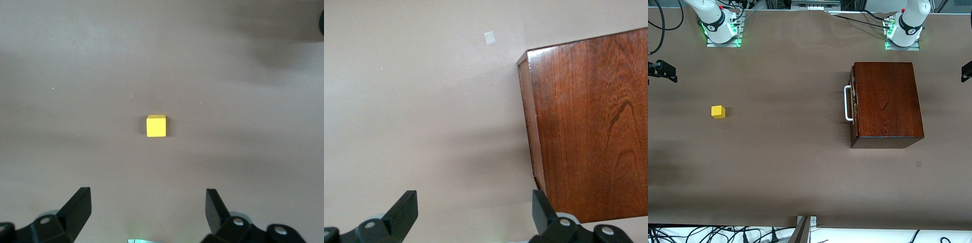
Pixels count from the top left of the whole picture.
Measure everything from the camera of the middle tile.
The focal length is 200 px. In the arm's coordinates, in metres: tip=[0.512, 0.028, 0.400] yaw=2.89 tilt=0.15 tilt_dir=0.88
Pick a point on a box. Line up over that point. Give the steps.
Box: pixel (592, 131)
Where the gripper would land: (493, 113)
Gap right in the picture ≈ 0.183 m
Gap up in the picture ≈ 0.003 m
Picture right, in the arm's axes = (cos(yaw), sin(yaw)) = (cos(2.89), sin(2.89)) = (-0.969, 0.249)
Picture up, in the arm's axes = (-sin(yaw), cos(yaw)) = (-0.249, -0.969)
Move = gap right × picture right + gap up × picture up = 0.183 × (-0.969, 0.249) + 0.003 × (-0.249, -0.969) = (-0.178, 0.043) m
Goal = tip + move = (0.512, 0.028) + (-0.178, 0.043) = (0.334, 0.071) m
Distance to move = √((-0.178)² + 0.043²) = 0.183 m
Lined up before moving (within 0.02 m)? 0.183 ≥ 0.02, so no
